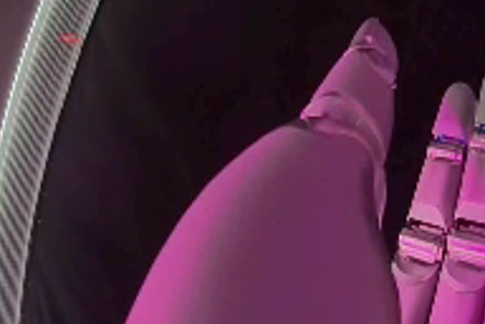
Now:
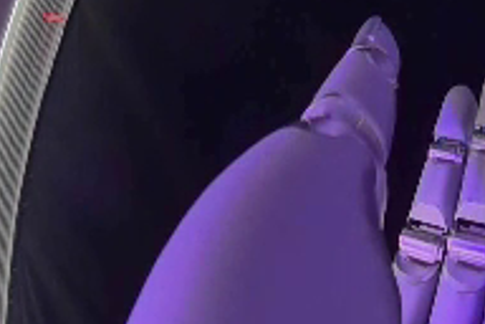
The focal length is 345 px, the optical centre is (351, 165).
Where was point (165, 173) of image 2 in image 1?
[178, 201]
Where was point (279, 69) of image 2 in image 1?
[293, 103]
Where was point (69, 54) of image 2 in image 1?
[84, 74]
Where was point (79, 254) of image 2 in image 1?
[91, 275]
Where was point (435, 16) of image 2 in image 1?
[450, 52]
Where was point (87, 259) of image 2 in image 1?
[99, 281]
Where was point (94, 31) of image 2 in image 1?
[110, 53]
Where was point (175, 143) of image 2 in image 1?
[189, 171]
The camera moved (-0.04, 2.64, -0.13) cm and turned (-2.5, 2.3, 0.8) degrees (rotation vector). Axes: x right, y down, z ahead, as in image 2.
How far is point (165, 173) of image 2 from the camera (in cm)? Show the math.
In image 1: (178, 201)
Lens distortion: too large to triangulate
Depth by eye ≈ 71.8 cm
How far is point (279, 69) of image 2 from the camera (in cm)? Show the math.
In image 1: (293, 103)
Lens distortion: too large to triangulate
Depth by eye ≈ 67.8 cm
